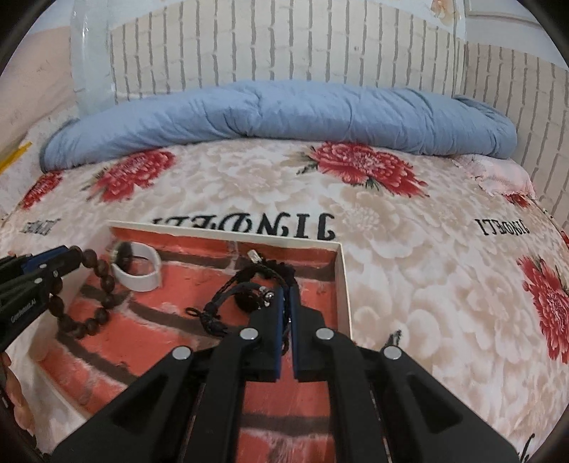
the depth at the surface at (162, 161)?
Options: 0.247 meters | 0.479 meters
0.479 meters
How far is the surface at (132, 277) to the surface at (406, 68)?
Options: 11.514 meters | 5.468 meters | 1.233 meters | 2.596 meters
1.233 meters
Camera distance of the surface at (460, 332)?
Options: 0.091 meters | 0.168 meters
0.168 meters
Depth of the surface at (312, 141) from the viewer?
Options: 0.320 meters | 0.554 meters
0.554 meters
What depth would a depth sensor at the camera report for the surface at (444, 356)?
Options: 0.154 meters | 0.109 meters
0.154 meters
